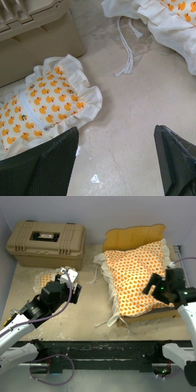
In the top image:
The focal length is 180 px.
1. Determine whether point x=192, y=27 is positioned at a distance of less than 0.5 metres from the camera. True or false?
True.
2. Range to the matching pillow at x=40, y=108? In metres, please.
From the lens, the matching pillow at x=40, y=108 is about 0.372 metres away.
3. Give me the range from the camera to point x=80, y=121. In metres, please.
Seen from the camera, point x=80, y=121 lies at a depth of 0.375 metres.
